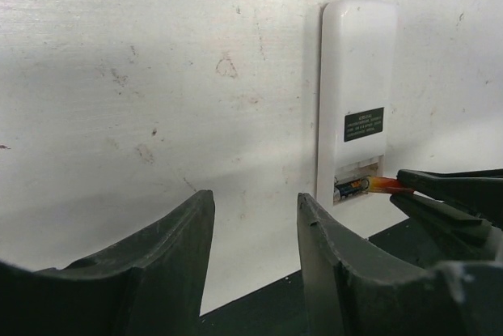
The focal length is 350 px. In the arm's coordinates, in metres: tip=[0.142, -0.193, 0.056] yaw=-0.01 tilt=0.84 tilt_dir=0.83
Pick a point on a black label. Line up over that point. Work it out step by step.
Black label: pixel (362, 122)
Where the gripper would land: (203, 167)
Error right in the image ≈ 0.103 m
Error up in the image ≈ 0.015 m
Image right, in the arm's axes = (cos(yaw), sin(yaw)) = (cos(-0.01), sin(-0.01)) = (1.000, -0.010)
Image up, in the arm's axes = (-sin(yaw), cos(yaw)) = (0.010, 1.000)
Move = error right × image right + error up × image up = 0.103 × (1.000, -0.010) + 0.015 × (0.010, 1.000) = (0.103, 0.014) m
New position = tip + move = (0.142, -0.193) + (0.103, 0.014) = (0.245, -0.179) m
Length of the move = √(0.103² + 0.014²) = 0.104 m
Lined up to begin with (within 0.02 m)? 0.104 ≥ 0.02, so no
